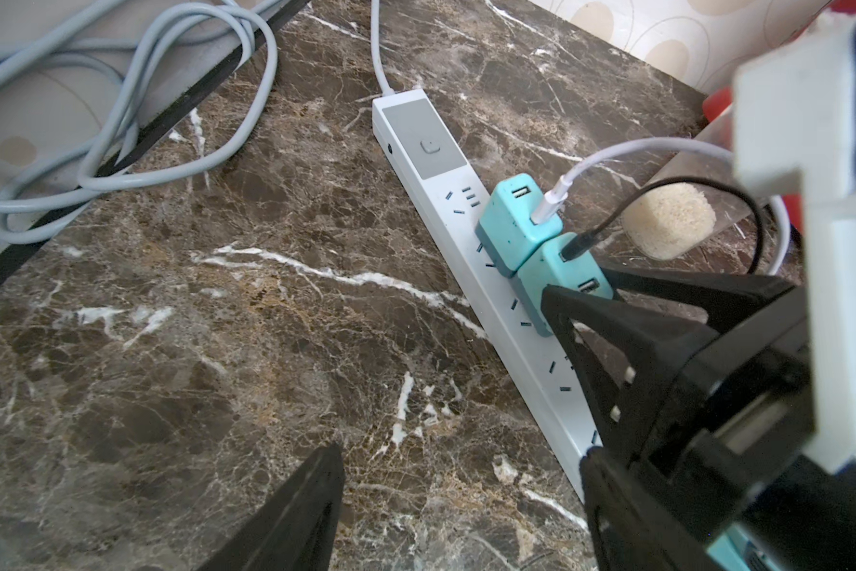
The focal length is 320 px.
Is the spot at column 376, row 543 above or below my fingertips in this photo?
Below.
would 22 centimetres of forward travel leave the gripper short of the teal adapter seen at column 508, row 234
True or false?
False.
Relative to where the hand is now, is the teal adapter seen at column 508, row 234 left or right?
Right.
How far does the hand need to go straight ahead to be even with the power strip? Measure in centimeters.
Roughly 16.8 centimetres.
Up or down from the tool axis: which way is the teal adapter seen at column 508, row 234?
Up.
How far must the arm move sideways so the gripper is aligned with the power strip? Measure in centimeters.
Left: 0.9 centimetres.
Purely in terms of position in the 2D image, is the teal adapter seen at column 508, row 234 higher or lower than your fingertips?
Higher.
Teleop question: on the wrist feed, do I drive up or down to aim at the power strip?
Up.
